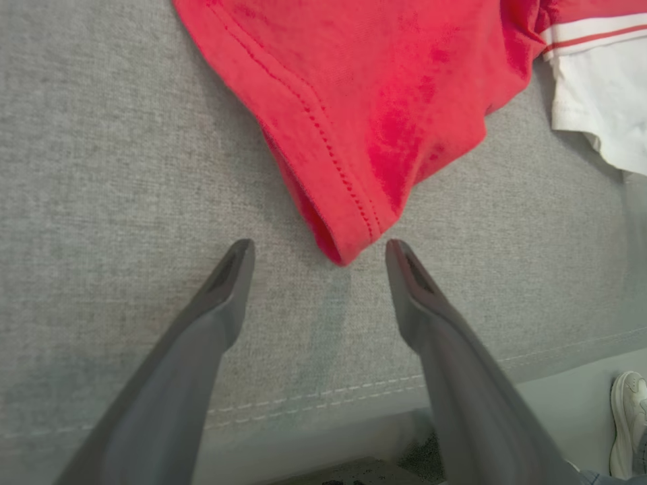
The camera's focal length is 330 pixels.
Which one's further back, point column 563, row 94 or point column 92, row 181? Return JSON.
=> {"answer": "point column 563, row 94"}
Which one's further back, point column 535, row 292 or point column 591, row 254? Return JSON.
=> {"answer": "point column 591, row 254"}
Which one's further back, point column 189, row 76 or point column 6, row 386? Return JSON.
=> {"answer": "point column 189, row 76"}
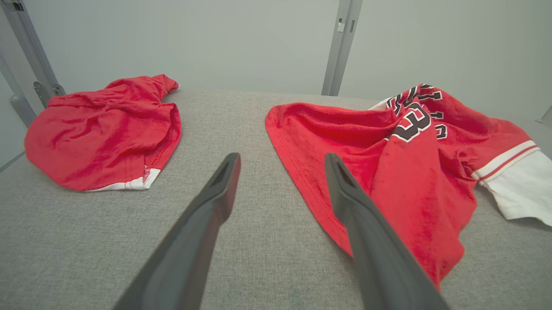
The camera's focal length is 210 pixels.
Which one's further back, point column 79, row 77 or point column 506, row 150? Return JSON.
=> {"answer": "point column 79, row 77"}
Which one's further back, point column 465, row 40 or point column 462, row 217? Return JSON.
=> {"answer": "point column 465, row 40"}
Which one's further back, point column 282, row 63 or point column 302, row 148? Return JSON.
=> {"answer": "point column 282, row 63"}
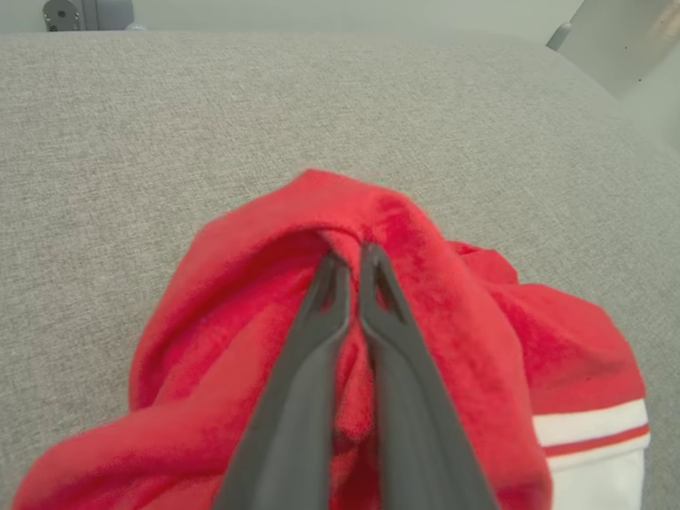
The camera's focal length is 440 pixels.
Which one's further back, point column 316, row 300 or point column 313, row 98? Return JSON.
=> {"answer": "point column 313, row 98"}
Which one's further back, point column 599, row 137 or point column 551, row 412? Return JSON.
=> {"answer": "point column 599, row 137"}
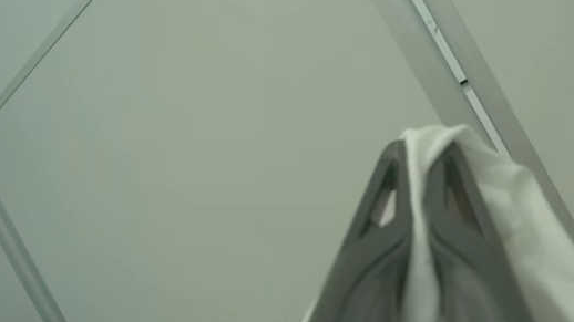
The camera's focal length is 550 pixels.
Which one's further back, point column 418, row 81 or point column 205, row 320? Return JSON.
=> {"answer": "point column 205, row 320"}
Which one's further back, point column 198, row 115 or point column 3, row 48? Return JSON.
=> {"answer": "point column 3, row 48"}
